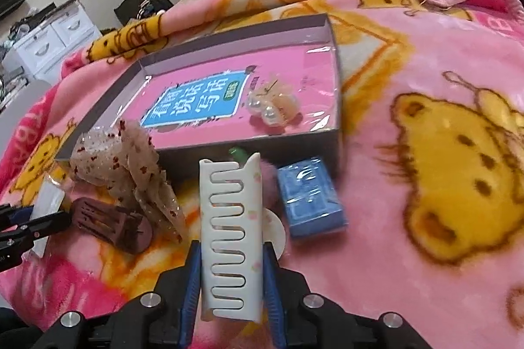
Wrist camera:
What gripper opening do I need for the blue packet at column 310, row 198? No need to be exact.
3 centimetres.
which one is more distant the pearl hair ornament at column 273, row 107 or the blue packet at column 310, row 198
The pearl hair ornament.
